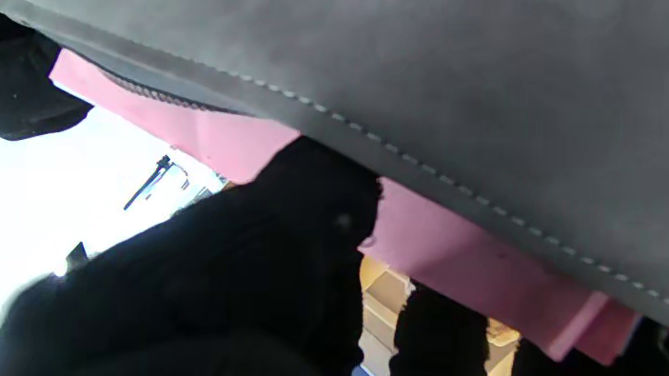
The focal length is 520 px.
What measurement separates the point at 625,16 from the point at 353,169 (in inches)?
2.24

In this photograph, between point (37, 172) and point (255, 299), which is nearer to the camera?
point (255, 299)

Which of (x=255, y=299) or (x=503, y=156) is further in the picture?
(x=503, y=156)

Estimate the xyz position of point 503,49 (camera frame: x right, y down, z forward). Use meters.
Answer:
(0.032, -0.026, 0.097)

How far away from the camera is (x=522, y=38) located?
9.6cm

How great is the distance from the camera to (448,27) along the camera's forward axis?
10.1cm

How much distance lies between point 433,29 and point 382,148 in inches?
1.03

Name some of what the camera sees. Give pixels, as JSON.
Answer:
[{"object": "pink sheet", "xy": [439, 240]}]

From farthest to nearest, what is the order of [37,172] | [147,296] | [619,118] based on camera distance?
[37,172], [619,118], [147,296]

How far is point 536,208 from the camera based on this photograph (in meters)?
0.09

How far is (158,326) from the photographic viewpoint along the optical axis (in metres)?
0.07

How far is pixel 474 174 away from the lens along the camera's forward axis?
0.09 meters

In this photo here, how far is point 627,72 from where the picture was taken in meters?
0.09

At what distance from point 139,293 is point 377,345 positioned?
605 millimetres

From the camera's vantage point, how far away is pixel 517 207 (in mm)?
89

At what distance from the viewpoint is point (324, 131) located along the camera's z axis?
0.337 feet

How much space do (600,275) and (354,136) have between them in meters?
0.05

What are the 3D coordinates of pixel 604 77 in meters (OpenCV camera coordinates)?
(0.049, -0.020, 0.090)
